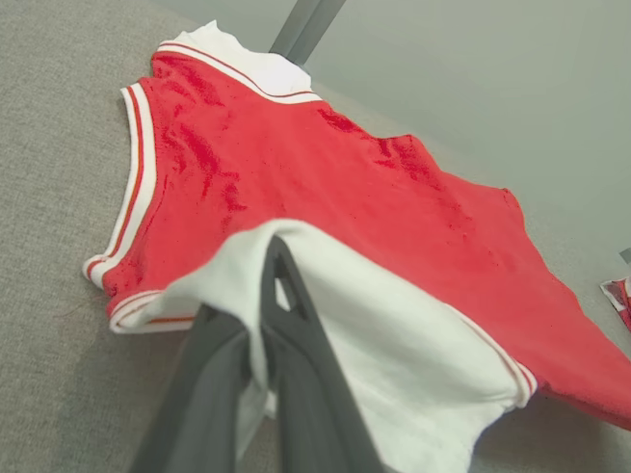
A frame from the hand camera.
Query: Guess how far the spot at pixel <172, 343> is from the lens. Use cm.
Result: 22.9cm
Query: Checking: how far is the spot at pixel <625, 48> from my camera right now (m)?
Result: 0.859m
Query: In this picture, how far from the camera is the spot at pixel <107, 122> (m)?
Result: 0.282m
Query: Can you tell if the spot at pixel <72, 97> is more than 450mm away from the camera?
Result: no
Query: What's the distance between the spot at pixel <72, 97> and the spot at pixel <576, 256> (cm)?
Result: 55.7cm
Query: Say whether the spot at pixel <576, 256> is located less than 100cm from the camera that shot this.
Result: yes
